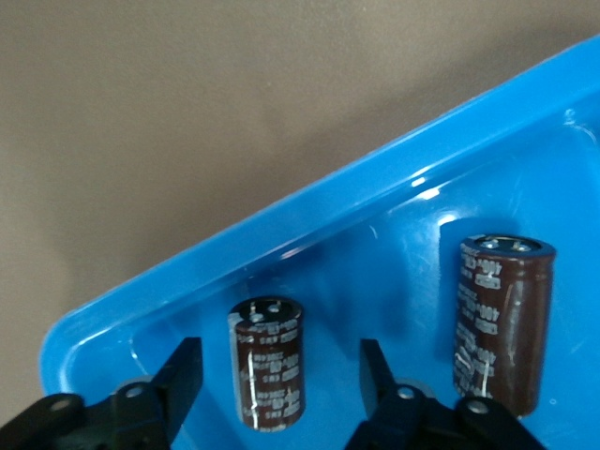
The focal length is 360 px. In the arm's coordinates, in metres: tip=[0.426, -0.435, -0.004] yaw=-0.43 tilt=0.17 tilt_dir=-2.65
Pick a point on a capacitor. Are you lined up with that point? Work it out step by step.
Capacitor: at (269, 360)
Spot straight below the gripper: (280, 366)
Offset right in the picture ≈ 0.001 m
Offset up in the picture ≈ 0.019 m
Picture right, in the arm's axes = (cos(yaw), sin(yaw)) = (cos(-0.43), sin(-0.43)) = (0.909, -0.417)
Picture up, in the arm's axes = (-sin(yaw), cos(yaw)) = (0.417, 0.909)
Move = offset right × picture right + offset up × picture up = 0.001 × (0.909, -0.417) + 0.019 × (0.417, 0.909) = (0.009, 0.017) m
Target = tip + move = (0.426, -0.435) + (0.009, 0.017) = (0.435, -0.418) m
Distance to move = √(0.009² + 0.017²) = 0.019 m
Lined up (within 0.02 m)? 0.019 < 0.02, so yes
